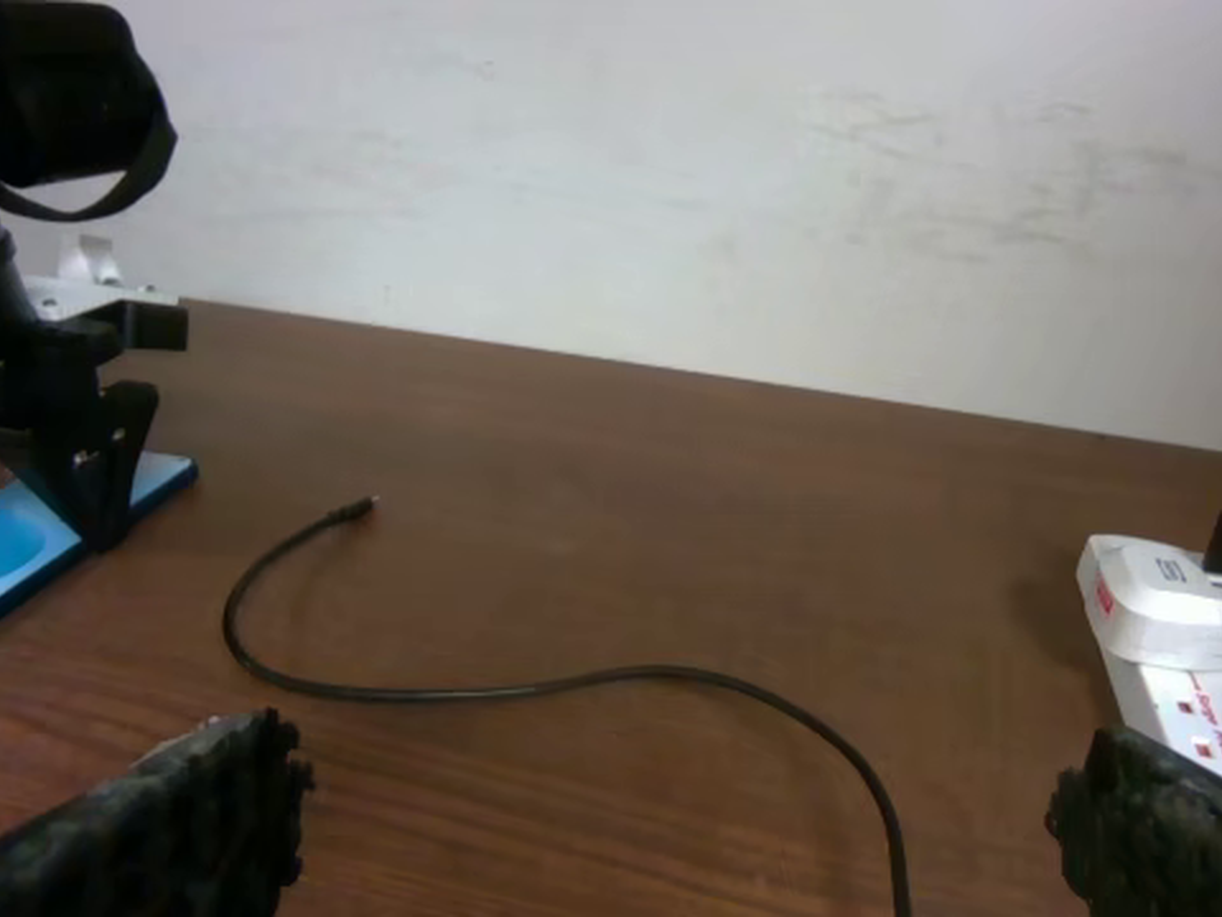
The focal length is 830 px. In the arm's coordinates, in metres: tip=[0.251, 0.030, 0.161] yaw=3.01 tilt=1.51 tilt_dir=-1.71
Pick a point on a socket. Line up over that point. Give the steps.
Socket: at (1220, 673)
Spot straight below the gripper: below the image
Error right in the image ~ 0.228 m
Error up in the image ~ 0.190 m
Image right, in the arm's axes = (cos(yaw), sin(yaw)) = (cos(3.01), sin(3.01)) = (-0.991, 0.131)
Image up, in the arm's axes = (-sin(yaw), cos(yaw)) = (-0.131, -0.991)
Move = error right * image right + error up * image up = 0.228 * (-0.991, 0.131) + 0.190 * (-0.131, -0.991) = (-0.251, -0.158) m
New position = tip + move = (0.251, 0.030) + (-0.251, -0.158) = (0.000, -0.128) m
Length of the move = sqrt((-0.251)**2 + (-0.158)**2) = 0.297 m
Lined up already (within 0.02 m)? 0.297 >= 0.02, so no
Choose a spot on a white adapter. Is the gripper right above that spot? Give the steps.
White adapter: at (1187, 579)
Spot straight below the gripper: below the image
Error right in the image ~ 0.212 m
Error up in the image ~ 0.209 m
Image right, in the arm's axes = (cos(yaw), sin(yaw)) = (cos(3.01), sin(3.01)) = (-0.991, 0.131)
Image up, in the arm's axes = (-sin(yaw), cos(yaw)) = (-0.131, -0.991)
Move = error right * image right + error up * image up = 0.212 * (-0.991, 0.131) + 0.209 * (-0.131, -0.991) = (-0.237, -0.179) m
New position = tip + move = (0.251, 0.030) + (-0.237, -0.179) = (0.014, -0.149) m
Length of the move = sqrt((-0.237)**2 + (-0.179)**2) = 0.297 m
Lined up (within 0.02 m)? 0.297 >= 0.02, so no
